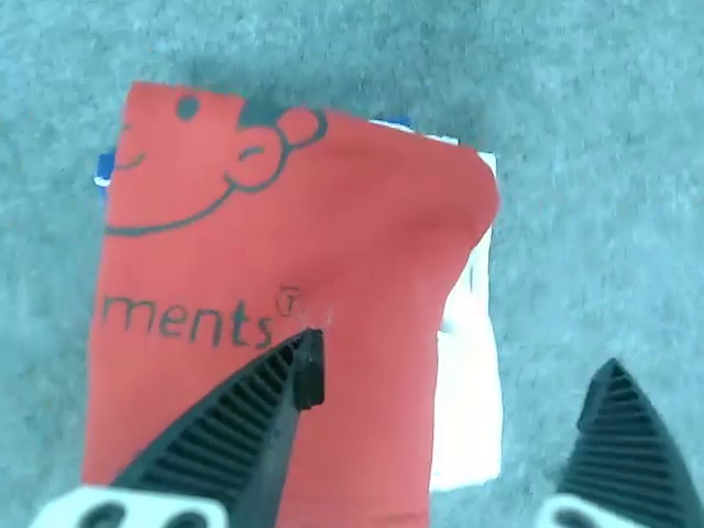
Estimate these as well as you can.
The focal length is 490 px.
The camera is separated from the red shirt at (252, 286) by 7.4 inches.
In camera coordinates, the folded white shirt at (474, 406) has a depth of 8.3 inches.
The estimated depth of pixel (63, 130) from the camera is 8.9 inches.
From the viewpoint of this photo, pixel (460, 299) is 8.2 inches away.
